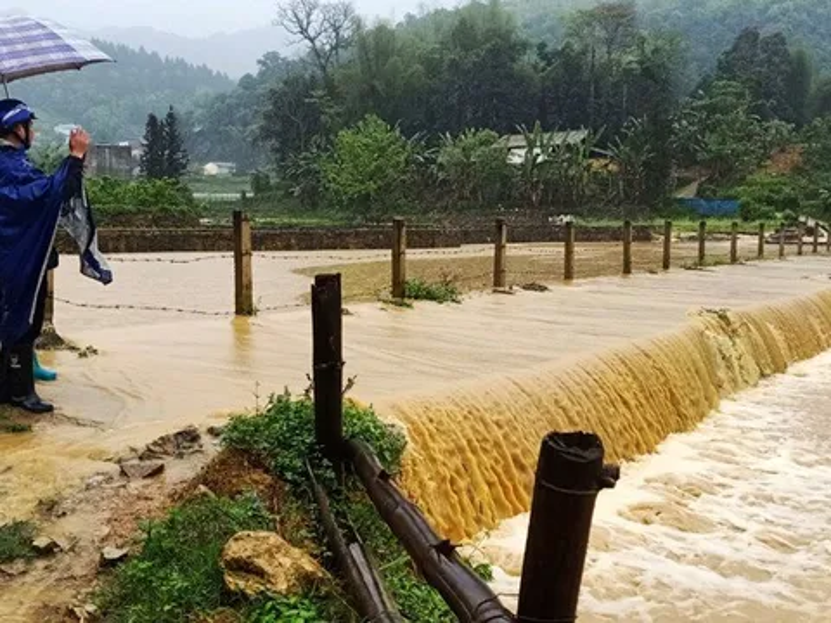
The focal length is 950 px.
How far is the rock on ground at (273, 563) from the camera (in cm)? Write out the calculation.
Opposite edges: (222, 578), (324, 569)
Physical size ≈ 35.6 cm
Size in pixels = √((324 − 222)² + (578 − 569)²) = 102 px
Distance from the camera = focal length × physical size / size in pixels = 950 × 35.6 / 102 = 331.6 cm
